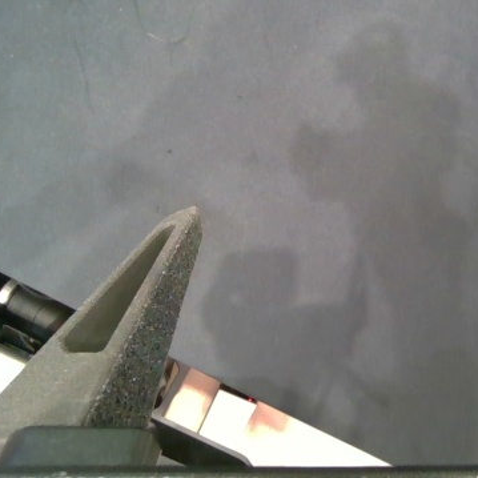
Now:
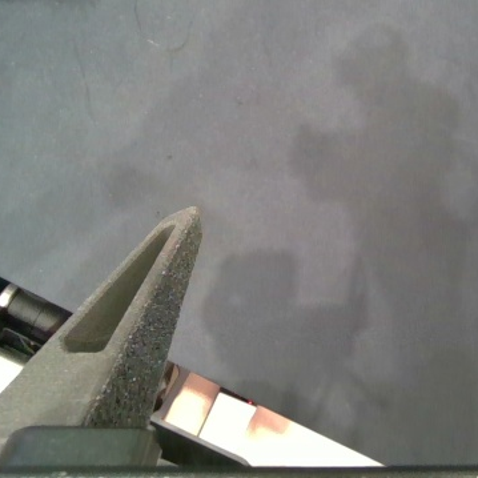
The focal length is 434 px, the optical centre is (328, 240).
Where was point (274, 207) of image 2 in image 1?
[275, 202]
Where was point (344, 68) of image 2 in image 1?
[345, 62]
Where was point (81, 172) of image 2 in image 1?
[81, 166]
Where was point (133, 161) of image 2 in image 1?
[133, 156]
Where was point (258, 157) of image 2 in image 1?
[259, 152]
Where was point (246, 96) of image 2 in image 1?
[247, 90]
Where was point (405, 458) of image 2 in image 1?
[406, 455]
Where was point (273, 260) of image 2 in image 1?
[274, 255]
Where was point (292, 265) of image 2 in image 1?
[292, 261]
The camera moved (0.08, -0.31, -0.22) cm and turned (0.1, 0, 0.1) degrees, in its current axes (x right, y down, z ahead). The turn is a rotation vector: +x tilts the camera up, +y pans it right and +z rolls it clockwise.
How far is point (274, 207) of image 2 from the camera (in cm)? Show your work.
Match in image 1: (275, 202)
Lens distortion: small
With the camera's turn undone = (275, 202) rotated by (-0.1, 0, -0.1) degrees = (275, 203)
Disparity in y = 203 - 207 = -4 px, too small to triangulate
Depth ≈ 35.3 cm
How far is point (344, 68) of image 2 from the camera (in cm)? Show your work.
Match in image 1: (345, 62)
Lens distortion: small
With the camera's turn undone = (345, 62) rotated by (-0.1, 0, -0.1) degrees = (345, 63)
Disparity in y = 63 - 68 = -5 px, too small to triangulate
Depth ≈ 35.8 cm
